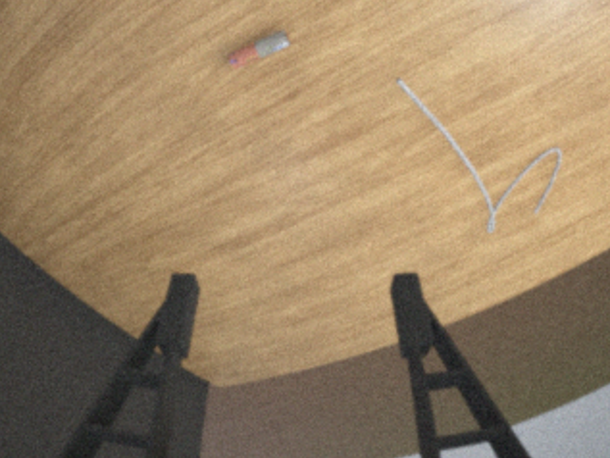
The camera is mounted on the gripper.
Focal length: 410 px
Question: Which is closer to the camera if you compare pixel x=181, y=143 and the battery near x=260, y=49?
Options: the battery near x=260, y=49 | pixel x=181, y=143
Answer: the battery near x=260, y=49

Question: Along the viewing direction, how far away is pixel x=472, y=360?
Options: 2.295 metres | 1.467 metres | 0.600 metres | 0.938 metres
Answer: 2.295 metres

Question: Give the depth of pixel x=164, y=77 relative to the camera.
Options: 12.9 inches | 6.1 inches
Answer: 12.9 inches

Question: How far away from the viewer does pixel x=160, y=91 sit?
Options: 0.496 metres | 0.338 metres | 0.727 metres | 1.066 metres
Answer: 0.338 metres

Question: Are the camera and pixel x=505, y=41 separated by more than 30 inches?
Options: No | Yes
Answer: No

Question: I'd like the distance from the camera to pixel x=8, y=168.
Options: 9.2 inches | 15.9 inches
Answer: 15.9 inches

